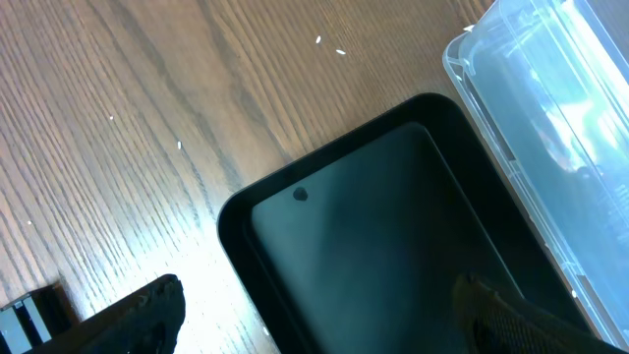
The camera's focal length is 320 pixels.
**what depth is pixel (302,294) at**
Its depth is about 24.6 centimetres.

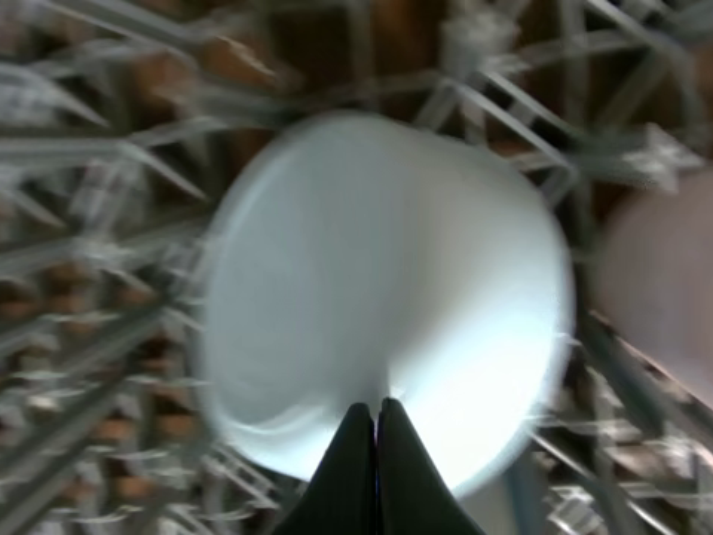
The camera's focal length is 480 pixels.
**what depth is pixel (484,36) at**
Its depth is about 12.2 centimetres.

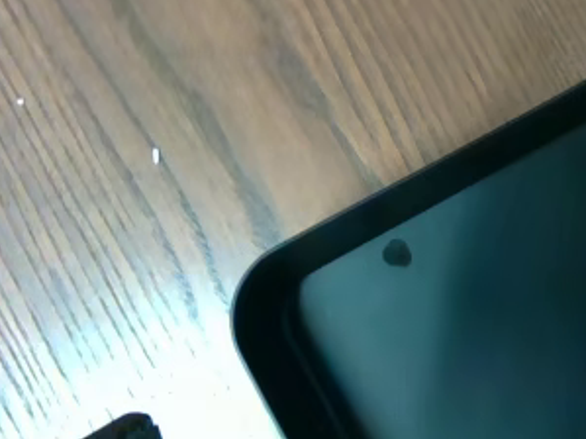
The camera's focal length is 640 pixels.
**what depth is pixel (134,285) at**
Its depth is about 26.7 centimetres.

